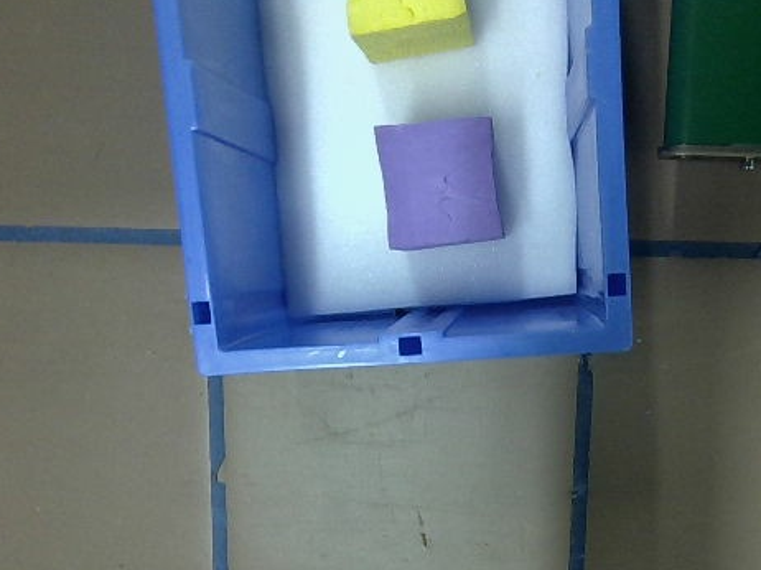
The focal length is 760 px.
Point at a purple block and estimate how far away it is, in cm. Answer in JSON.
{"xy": [438, 185], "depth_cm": 38.3}
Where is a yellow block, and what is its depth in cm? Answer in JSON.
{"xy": [409, 18], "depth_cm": 37.2}
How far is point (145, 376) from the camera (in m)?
0.51
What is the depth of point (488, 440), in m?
0.50
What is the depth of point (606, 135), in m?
0.34
